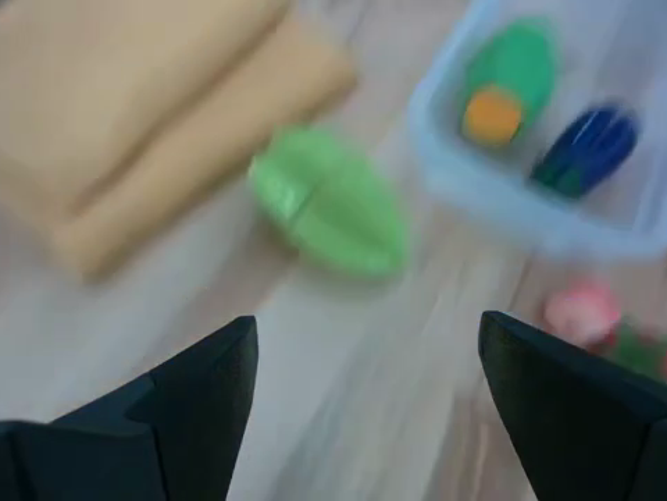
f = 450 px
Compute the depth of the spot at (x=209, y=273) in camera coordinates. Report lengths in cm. Approximately 20 cm.
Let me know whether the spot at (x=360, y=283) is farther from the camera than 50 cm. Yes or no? No.
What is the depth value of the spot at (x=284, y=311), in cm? The spot at (x=284, y=311) sits about 20 cm away.
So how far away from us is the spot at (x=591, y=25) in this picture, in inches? About 13 in.
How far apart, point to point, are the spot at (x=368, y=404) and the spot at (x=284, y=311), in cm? 5 cm
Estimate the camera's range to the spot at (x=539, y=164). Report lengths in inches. Estimated at 9 in.
